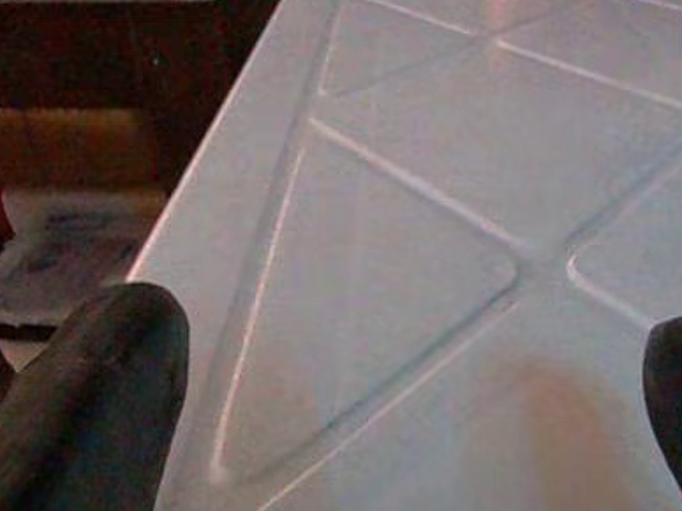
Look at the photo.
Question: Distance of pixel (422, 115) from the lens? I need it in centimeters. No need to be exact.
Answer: 24 centimeters.

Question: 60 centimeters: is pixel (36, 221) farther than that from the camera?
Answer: Yep.

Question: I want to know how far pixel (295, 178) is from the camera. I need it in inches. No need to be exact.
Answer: 8 inches.

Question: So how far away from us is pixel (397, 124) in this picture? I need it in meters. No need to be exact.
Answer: 0.23 meters.

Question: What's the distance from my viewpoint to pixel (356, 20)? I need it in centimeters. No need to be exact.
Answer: 33 centimeters.

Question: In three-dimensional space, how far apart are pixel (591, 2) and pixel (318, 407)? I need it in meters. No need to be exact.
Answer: 0.29 meters.

